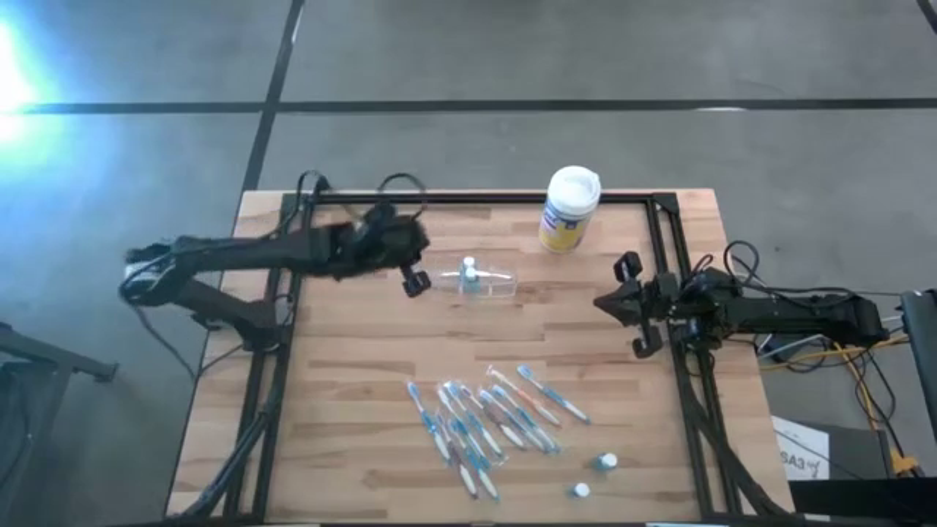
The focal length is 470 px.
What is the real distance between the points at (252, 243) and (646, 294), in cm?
66.5
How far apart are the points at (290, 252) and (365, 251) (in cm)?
11.1
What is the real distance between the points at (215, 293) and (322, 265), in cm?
24.3
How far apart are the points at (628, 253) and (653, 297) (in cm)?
9.1
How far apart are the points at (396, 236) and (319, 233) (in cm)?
12.0
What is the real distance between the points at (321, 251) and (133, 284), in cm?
26.6
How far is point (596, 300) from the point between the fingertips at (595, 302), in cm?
0.4
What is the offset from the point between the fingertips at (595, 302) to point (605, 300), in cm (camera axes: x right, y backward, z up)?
2.0, -0.5, 0.2
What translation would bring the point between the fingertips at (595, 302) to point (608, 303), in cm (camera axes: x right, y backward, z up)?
2.1, 0.6, -0.2
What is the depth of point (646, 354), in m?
0.805
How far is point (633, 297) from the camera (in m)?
0.842
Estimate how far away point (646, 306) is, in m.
0.836
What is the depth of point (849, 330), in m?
0.803
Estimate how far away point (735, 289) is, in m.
0.778
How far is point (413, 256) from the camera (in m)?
0.854
